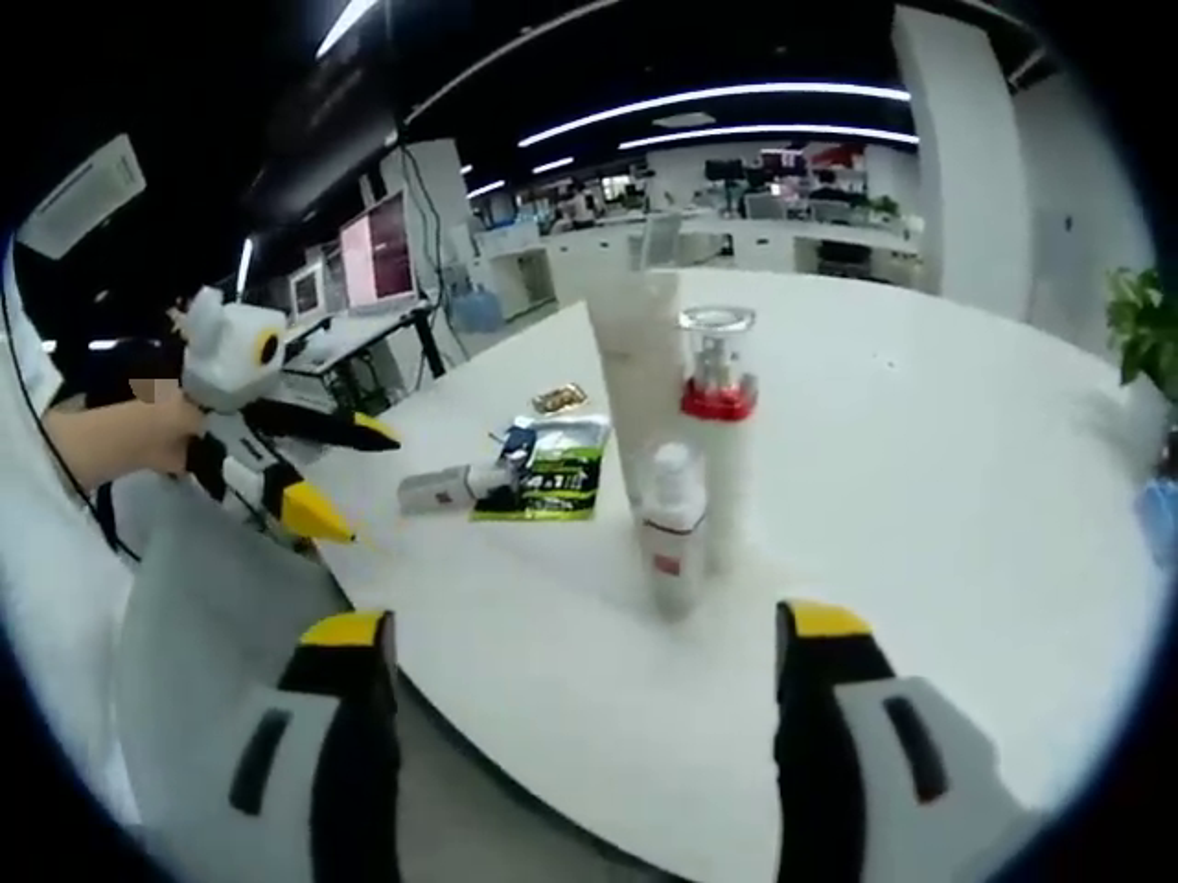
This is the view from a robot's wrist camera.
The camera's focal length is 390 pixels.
open gripper how much for the small white bottle at pixel (676, 492)? Answer in a sentence.
Answer: It's about 1.2 inches across.
What distance separates the small white bottle at pixel (676, 492) from the camera? Tell me briefly.
Answer: Approximately 6.8 inches.
